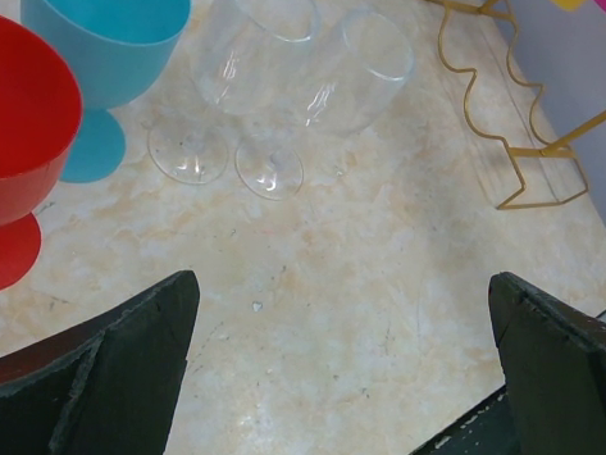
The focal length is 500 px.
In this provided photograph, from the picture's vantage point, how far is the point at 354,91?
13.00 inches

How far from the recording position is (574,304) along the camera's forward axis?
61.6cm

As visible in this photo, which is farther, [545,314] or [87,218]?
[87,218]

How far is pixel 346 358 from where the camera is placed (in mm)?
432

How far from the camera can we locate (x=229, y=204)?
17.16 inches

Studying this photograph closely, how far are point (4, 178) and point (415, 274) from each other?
15.27 inches

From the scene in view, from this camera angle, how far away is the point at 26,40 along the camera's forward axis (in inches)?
9.07

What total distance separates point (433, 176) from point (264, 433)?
1.133 feet

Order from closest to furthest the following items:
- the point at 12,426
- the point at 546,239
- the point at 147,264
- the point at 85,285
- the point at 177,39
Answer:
the point at 12,426 < the point at 177,39 < the point at 85,285 < the point at 147,264 < the point at 546,239

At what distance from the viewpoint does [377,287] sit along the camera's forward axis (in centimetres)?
47.7

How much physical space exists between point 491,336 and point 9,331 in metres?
0.436

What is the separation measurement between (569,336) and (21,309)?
1.105 feet

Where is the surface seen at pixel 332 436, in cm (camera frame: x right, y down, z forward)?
(2.4, 16.6, 39.9)

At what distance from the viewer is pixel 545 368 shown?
10.4cm

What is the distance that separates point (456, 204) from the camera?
0.578m

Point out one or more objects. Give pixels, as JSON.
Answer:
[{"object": "clear glass", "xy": [260, 33]}]

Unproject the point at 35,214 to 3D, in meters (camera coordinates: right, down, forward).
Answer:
(-0.185, -0.009, 0.359)
